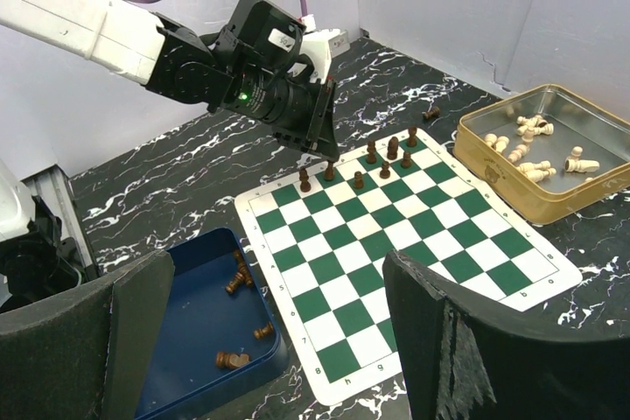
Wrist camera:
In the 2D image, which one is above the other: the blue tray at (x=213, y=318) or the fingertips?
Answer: The fingertips.
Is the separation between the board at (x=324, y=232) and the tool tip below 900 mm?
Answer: Yes.
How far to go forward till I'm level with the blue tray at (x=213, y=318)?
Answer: 118 mm.
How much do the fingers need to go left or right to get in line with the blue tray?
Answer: Left by 90 mm.
